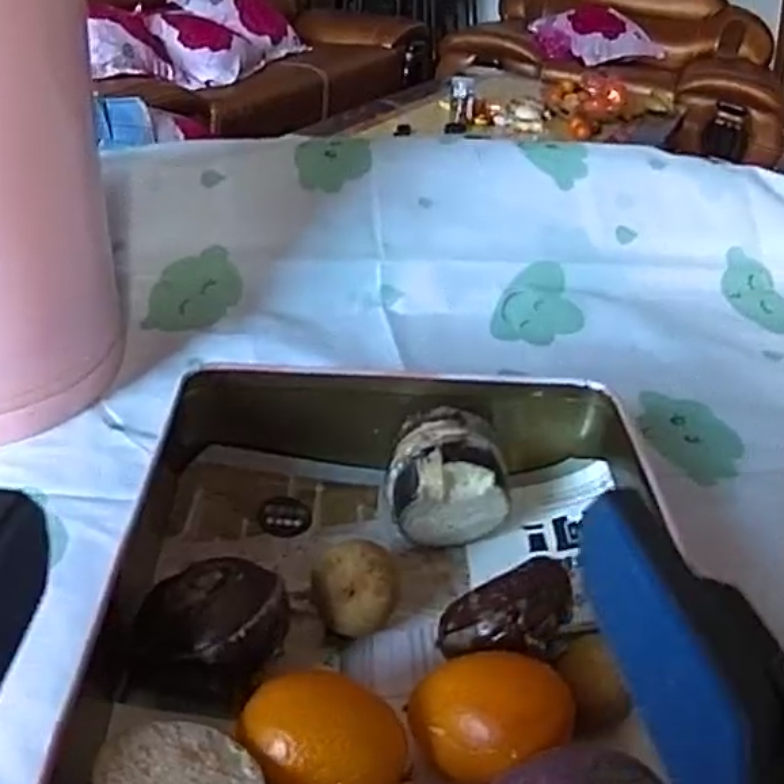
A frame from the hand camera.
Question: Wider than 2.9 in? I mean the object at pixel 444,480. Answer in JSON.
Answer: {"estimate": false}

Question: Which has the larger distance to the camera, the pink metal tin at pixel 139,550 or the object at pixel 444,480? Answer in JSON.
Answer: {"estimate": "object at pixel 444,480"}

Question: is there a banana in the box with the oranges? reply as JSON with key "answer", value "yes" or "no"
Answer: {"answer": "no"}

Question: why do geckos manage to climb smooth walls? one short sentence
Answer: Their toe pads are covered in tiny hairs that cling to surfaces.

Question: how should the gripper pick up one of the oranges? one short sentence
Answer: Close gently around its middle and stop once it's held, so the skin doesn't get crushed.

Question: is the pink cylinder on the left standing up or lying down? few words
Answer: standing upright

